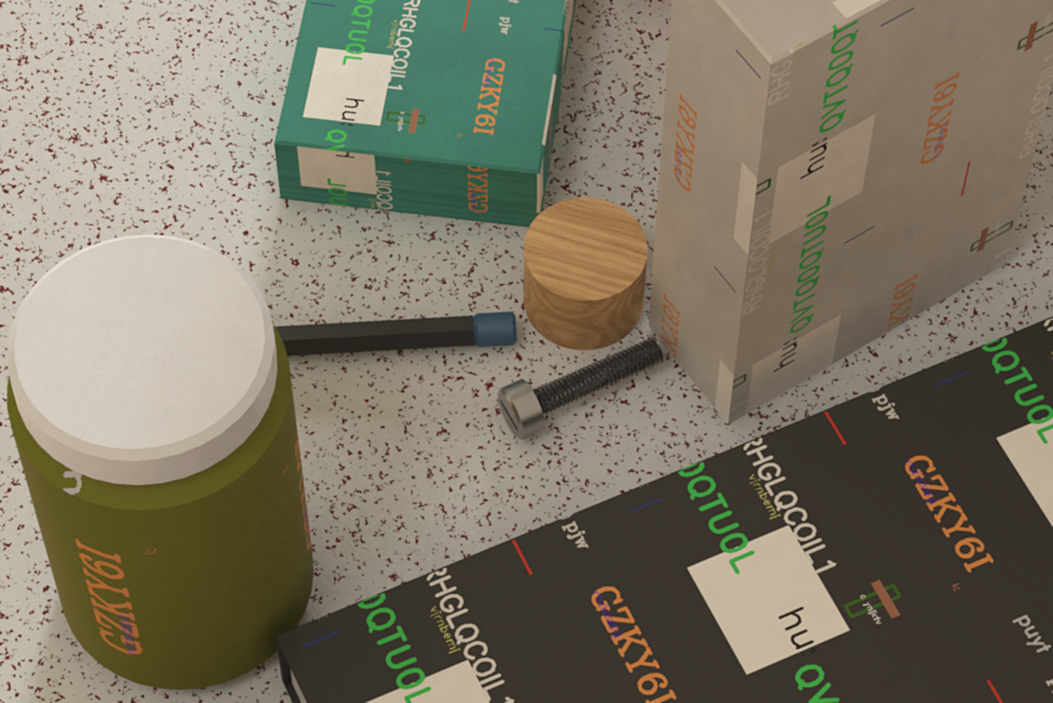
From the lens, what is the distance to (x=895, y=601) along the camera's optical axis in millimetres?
758

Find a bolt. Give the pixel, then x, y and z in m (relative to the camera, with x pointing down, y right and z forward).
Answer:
(572, 386), at (0.009, 0.012, 0.811)

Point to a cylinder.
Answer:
(584,273)

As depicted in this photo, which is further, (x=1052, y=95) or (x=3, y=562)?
(x=1052, y=95)

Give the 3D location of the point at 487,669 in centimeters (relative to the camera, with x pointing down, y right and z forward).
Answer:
(8.0, -1.0, 74.8)

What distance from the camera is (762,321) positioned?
0.779 metres

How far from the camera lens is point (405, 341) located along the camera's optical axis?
0.823 metres

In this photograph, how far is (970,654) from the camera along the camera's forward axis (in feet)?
2.463

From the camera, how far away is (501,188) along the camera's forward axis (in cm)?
83.5

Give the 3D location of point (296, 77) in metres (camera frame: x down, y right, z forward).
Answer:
(-0.077, -0.065, 0.843)

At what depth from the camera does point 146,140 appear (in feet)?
2.844

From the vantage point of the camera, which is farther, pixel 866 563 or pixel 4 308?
pixel 4 308

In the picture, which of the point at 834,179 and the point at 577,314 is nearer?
the point at 834,179

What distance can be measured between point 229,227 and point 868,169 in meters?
0.199

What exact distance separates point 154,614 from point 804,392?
198 millimetres

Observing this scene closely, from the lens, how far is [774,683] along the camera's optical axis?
746mm

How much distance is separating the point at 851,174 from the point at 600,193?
0.418 feet

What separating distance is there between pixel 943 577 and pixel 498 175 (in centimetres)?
17.0

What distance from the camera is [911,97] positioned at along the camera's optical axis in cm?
73.2
